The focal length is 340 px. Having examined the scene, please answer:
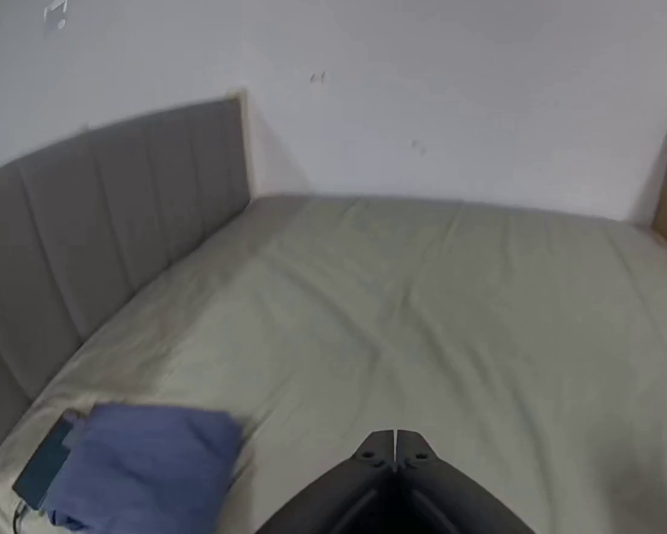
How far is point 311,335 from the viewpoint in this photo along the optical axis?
21.05 inches

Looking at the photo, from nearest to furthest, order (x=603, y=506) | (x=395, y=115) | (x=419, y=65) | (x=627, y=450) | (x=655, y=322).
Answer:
(x=603, y=506)
(x=627, y=450)
(x=655, y=322)
(x=419, y=65)
(x=395, y=115)

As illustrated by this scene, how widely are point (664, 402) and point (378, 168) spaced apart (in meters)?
1.019

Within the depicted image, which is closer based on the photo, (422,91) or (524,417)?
(524,417)

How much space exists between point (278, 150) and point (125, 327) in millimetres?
801

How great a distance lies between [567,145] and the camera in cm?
90.1

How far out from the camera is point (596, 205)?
0.953 meters

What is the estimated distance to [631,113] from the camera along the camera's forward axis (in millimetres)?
772

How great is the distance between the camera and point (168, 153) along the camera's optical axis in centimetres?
76.6

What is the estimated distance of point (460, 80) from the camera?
91.5 centimetres

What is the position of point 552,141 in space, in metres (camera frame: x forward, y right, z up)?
(0.913, 0.686, 0.422)

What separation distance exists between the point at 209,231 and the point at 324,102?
21.45 inches

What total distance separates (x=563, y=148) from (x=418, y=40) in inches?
22.90

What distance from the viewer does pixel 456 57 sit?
2.902 ft

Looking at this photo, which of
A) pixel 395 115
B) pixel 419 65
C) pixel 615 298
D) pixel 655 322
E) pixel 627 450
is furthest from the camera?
pixel 395 115

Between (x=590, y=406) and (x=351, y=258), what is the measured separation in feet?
1.789

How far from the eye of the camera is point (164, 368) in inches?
19.38

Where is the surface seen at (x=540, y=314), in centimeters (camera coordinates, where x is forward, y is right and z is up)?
(52.8, 36.3, -8.2)

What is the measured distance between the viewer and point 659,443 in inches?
10.25

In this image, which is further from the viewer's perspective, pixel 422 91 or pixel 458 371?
pixel 422 91

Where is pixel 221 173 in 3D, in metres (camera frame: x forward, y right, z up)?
(1.002, -0.347, 0.280)

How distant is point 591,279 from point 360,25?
0.975 m

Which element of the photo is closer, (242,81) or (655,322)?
(655,322)
